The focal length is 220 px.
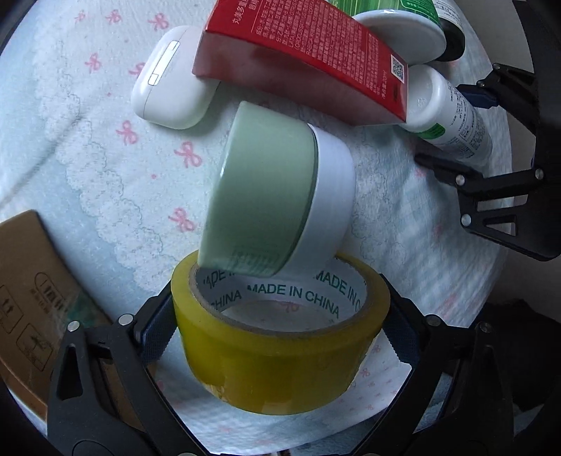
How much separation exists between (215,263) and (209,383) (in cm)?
5.5

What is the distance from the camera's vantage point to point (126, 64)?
0.077 meters

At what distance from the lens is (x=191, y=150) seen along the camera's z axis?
10.4cm

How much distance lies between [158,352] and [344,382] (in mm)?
78

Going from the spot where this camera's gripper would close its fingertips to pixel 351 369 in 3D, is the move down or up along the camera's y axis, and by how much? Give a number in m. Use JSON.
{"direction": "down", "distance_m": 0.026}

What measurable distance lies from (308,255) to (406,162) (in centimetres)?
12.2

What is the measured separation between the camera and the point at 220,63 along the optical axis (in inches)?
2.68

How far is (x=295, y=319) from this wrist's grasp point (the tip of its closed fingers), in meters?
0.049

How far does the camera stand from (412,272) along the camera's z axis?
0.166 metres

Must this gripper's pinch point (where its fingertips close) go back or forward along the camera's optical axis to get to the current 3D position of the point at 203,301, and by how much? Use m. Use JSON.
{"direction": "back", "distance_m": 0.060}

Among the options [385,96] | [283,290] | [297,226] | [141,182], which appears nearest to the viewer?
[297,226]

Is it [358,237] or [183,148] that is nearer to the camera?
[183,148]

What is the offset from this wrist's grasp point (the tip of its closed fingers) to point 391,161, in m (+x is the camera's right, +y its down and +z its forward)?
(0.078, -0.072, 0.003)

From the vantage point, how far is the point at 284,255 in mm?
64

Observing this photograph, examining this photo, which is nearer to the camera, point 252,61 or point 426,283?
point 252,61

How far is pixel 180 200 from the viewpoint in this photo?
4.32 inches

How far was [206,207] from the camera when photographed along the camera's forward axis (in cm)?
11.4

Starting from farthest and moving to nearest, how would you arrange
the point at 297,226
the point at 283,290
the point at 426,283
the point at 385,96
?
the point at 426,283 → the point at 283,290 → the point at 385,96 → the point at 297,226

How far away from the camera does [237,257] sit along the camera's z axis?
0.061 m

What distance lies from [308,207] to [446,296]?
0.258 metres

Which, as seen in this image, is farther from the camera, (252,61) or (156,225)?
(156,225)

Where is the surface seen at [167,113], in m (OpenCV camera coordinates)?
(-0.054, -0.048, 0.084)

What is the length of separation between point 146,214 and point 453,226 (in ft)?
0.855

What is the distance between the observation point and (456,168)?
0.298ft

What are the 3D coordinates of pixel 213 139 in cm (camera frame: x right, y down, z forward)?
(-3.6, -4.0, 10.5)

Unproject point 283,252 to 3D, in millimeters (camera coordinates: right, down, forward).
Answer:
(1, 11, 63)
